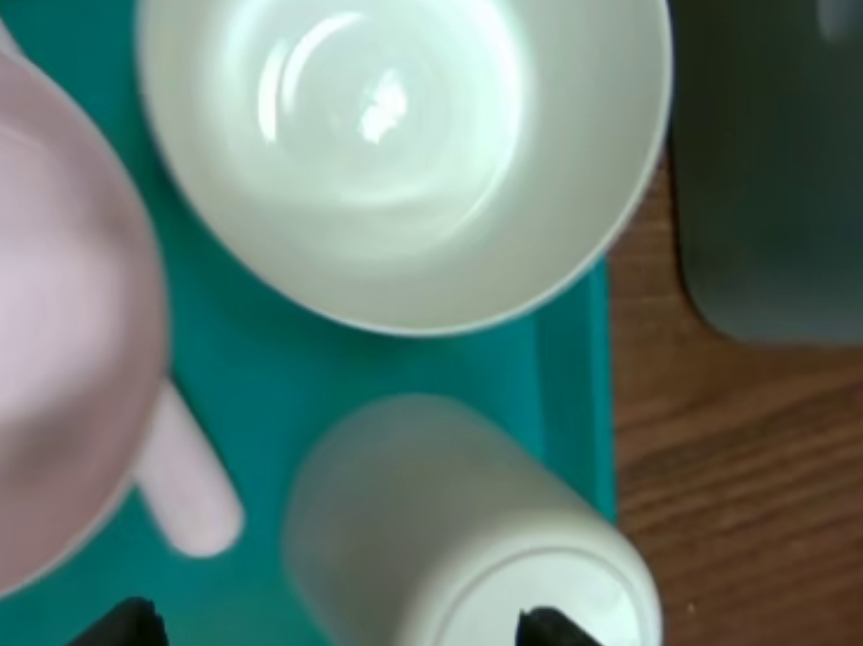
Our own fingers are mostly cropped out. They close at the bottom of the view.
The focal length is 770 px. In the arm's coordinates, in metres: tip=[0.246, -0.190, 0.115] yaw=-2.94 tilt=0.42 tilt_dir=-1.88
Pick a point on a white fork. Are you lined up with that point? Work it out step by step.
White fork: at (186, 487)
Spot straight below the gripper: (248, 448)
Error right in the picture ≈ -0.017 m
Error up in the picture ≈ -0.010 m
Picture right, in the arm's axes = (cos(yaw), sin(yaw)) = (cos(-2.94), sin(-2.94)) = (-0.980, -0.200)
Picture up, in the arm's axes = (-sin(yaw), cos(yaw)) = (0.200, -0.980)
Move = error right × picture right + error up × picture up = -0.017 × (-0.980, -0.200) + (-0.010) × (0.200, -0.980) = (0.015, 0.013) m
Target = tip + move = (0.246, -0.190) + (0.015, 0.013) = (0.261, -0.177) m
Distance to move = √(0.015² + 0.013²) = 0.01985 m
Lined up (within 0.02 m)? 0.01985 < 0.02, so yes
